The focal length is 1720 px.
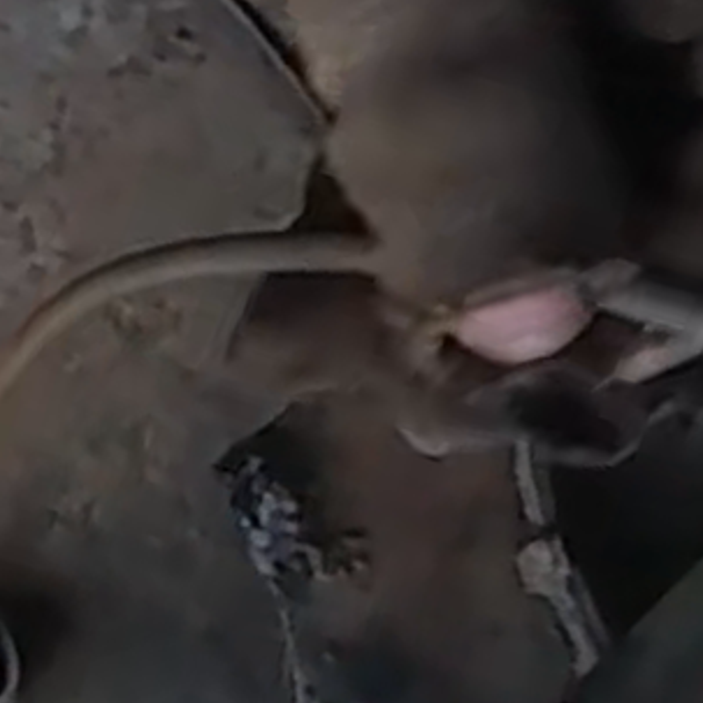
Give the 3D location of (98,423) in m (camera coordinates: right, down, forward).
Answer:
(-0.199, 0.056, 1.346)

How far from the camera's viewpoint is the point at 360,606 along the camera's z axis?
1.443 ft

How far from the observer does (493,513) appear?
0.46 m

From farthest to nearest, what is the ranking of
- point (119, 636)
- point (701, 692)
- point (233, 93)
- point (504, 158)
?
1. point (233, 93)
2. point (119, 636)
3. point (701, 692)
4. point (504, 158)

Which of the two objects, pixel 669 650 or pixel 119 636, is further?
pixel 119 636

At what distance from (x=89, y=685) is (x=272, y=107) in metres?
0.54

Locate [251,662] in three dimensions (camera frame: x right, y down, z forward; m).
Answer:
(-0.074, 0.234, 1.284)

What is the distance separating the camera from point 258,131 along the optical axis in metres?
1.51

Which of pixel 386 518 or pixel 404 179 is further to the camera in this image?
pixel 386 518

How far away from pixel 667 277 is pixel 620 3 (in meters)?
0.03

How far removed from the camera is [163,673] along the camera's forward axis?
50.19 inches

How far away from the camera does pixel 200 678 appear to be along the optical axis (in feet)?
4.19

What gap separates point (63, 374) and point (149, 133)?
245 millimetres

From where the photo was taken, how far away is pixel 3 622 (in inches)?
49.60

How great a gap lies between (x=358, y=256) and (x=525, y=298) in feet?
0.13

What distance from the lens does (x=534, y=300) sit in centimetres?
18.7

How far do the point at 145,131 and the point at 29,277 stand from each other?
17.6 centimetres

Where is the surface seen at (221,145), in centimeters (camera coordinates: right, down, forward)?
(-11.3, -17.7, 149.8)

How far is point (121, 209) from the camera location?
144.3 centimetres

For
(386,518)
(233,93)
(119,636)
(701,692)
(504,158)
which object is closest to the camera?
(504,158)

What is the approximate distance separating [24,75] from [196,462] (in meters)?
0.39

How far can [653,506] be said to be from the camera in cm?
49.4

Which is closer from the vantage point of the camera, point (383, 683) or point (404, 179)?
point (404, 179)
